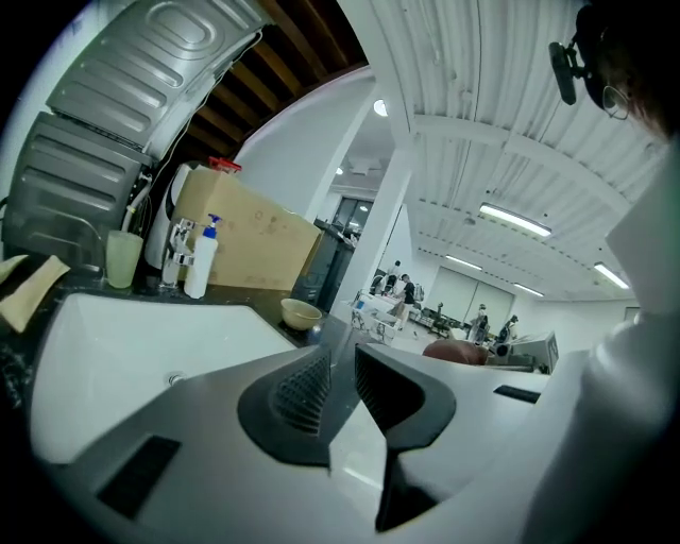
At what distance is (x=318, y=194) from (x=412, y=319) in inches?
186.78

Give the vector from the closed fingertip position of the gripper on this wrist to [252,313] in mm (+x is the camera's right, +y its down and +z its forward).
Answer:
(-253, 72, 292)

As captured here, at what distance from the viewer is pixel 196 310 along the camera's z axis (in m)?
0.282

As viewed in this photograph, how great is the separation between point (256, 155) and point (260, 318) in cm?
185.0

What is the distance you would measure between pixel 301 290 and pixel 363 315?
0.551 m

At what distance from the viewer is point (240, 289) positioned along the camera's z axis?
1.628ft

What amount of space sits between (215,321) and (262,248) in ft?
1.083

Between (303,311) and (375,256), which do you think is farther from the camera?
(375,256)

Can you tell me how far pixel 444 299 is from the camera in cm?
414.7

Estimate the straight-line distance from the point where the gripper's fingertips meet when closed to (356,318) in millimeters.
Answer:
1016

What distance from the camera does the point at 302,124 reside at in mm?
1176

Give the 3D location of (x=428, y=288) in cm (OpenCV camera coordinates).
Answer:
(244.7, 55.7, 416.4)

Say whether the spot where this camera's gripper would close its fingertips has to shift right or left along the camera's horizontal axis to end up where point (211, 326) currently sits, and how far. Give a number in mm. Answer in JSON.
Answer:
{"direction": "left", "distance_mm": 271}

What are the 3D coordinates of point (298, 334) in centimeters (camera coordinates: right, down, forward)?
(-11.4, 17.3, 39.8)

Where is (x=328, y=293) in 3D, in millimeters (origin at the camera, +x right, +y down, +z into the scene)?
(-149, 302, 1907)

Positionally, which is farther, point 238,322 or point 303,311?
point 303,311

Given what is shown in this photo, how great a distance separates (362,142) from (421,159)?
103.8cm

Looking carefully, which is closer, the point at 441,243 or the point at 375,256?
the point at 375,256

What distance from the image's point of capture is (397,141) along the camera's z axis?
1.574 meters

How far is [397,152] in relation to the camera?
1.685m

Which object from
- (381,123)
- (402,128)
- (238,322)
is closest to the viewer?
(238,322)

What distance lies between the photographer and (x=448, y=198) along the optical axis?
2.504 metres

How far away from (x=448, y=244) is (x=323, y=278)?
157.10 inches

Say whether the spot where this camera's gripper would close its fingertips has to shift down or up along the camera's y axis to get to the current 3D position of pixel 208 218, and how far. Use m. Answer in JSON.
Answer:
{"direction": "up", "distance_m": 0.192}

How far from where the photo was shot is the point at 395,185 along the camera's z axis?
1.635 metres

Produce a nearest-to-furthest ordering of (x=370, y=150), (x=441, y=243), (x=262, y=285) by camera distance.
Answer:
(x=262, y=285) → (x=370, y=150) → (x=441, y=243)

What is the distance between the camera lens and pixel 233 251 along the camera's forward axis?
46.3 cm
